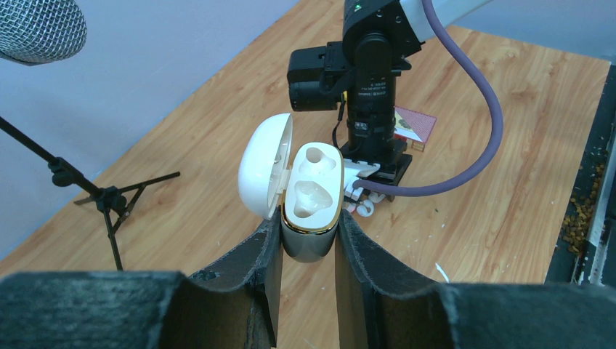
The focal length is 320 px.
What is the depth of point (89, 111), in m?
0.527
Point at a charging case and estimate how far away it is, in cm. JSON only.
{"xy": [309, 183], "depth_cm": 12.5}
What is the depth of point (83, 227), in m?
0.524
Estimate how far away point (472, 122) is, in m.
0.553
